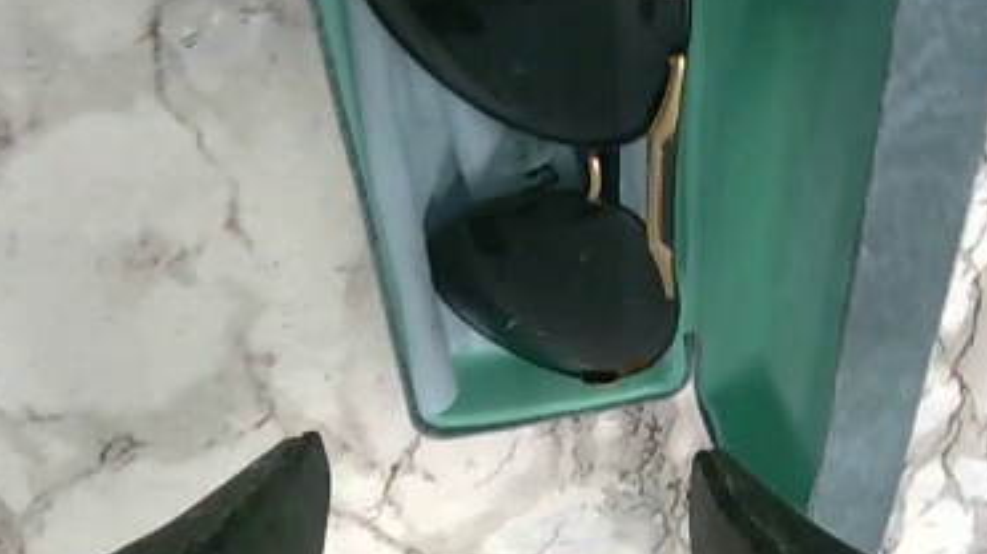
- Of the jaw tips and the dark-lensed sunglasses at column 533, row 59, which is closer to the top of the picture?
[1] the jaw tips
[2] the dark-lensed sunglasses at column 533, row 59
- [2] the dark-lensed sunglasses at column 533, row 59
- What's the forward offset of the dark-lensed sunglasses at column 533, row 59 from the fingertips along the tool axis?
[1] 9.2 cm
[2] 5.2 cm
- [2] 5.2 cm
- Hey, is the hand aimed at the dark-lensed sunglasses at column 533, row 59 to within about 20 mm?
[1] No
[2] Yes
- [1] No
